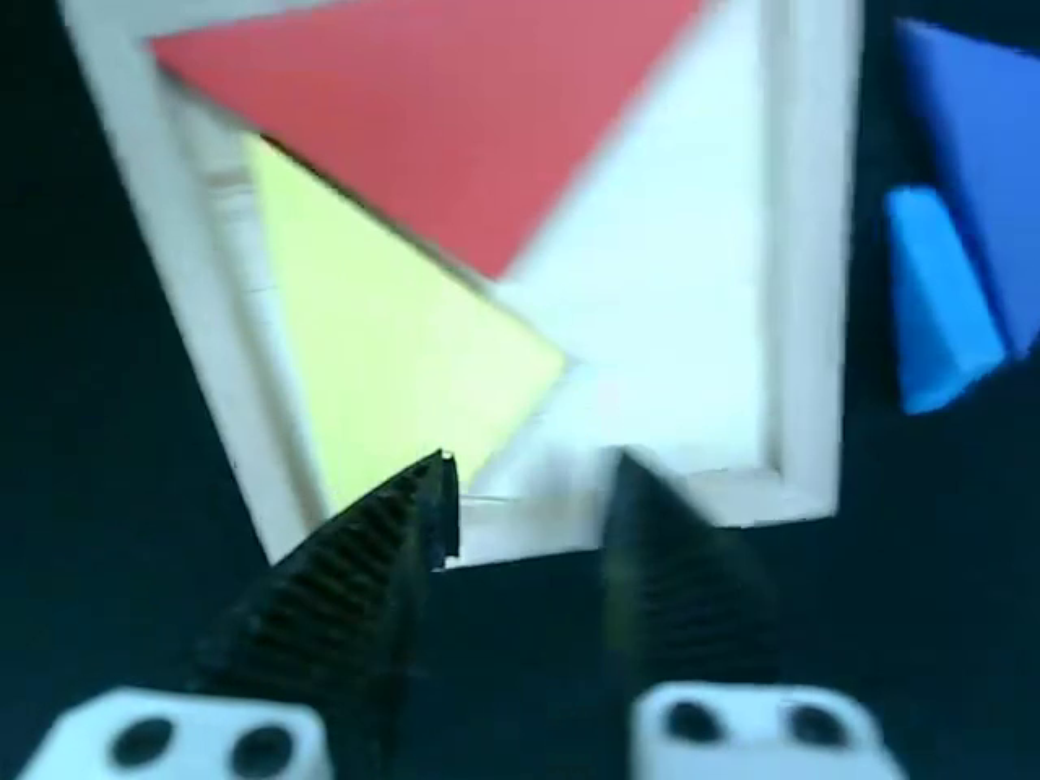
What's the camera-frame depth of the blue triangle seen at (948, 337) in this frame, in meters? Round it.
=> 0.14
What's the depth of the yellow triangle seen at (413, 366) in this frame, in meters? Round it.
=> 0.15
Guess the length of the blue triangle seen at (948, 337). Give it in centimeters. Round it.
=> 4
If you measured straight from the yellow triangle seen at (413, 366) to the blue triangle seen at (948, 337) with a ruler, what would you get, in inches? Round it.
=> 4
